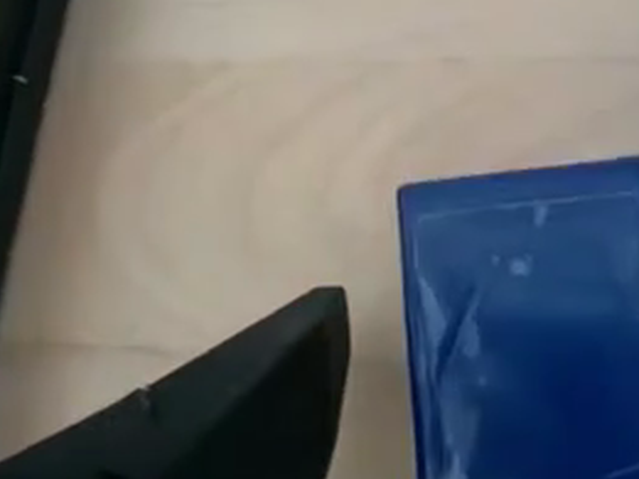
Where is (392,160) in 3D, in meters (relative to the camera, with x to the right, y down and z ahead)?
(0.011, -0.012, 0.121)

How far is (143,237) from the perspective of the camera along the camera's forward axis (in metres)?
0.133

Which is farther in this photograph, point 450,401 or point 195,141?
point 195,141

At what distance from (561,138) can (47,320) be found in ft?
0.275

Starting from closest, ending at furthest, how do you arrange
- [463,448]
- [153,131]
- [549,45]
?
[463,448] < [549,45] < [153,131]

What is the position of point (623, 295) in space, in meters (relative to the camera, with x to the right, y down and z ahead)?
(0.034, 0.007, 0.085)

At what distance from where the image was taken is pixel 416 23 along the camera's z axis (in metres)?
0.122

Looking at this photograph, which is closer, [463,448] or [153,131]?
[463,448]

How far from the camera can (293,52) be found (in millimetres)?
129

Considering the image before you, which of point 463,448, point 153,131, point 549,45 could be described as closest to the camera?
point 463,448

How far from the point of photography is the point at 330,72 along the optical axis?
0.415 ft

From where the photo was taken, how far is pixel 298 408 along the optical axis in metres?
0.091

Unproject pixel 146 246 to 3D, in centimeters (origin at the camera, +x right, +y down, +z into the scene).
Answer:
(-2.6, 0.1, 13.3)

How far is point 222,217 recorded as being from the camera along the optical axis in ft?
0.424

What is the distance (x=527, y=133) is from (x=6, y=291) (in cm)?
8.5

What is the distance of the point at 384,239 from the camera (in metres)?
0.120

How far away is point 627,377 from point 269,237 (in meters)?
0.061

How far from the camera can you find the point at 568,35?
0.114m

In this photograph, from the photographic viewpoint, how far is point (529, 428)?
0.281ft

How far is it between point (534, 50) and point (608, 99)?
0.045 ft

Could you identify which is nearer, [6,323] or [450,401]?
[450,401]

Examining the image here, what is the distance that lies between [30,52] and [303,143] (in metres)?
0.048

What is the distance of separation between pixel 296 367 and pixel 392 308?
0.031 meters
